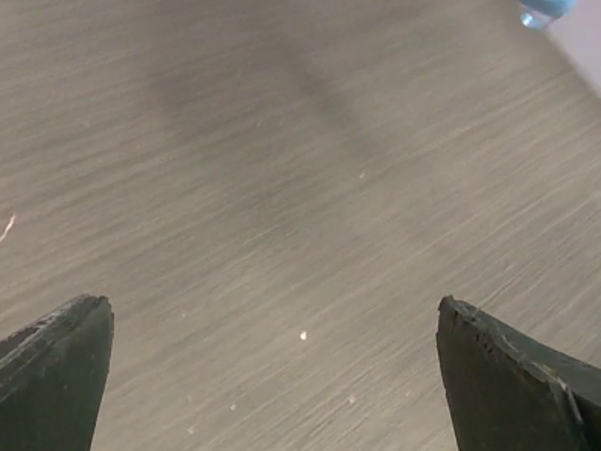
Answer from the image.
- camera to the spot at (222, 300) longer than camera to the spot at (306, 47)? Write 1 for yes and 0 for no.
- 0
- Quick check: how far is the spot at (242, 218) from the spot at (228, 125)? A rough figure will do. Tell me briefly.
- About 9 cm, straight-line.
- Compared to the spot at (242, 218), how much farther from the lens is the spot at (320, 25)? A rough figure will do. Tell me briefly.
- It's 13 cm farther away.
- Give the depth of the spot at (225, 17) relative to the camera. A rough figure will do. Tell me briefly.
- Maybe 60 cm.
- If I'm looking through this camera, how far away is the spot at (228, 125)? A rough figure will do. Tell me briefly.
- I'd say 54 cm.
- how far away is the spot at (583, 282) from the camera in this shot
A rough figure will do. Tell me briefly.
- Estimated at 59 cm.
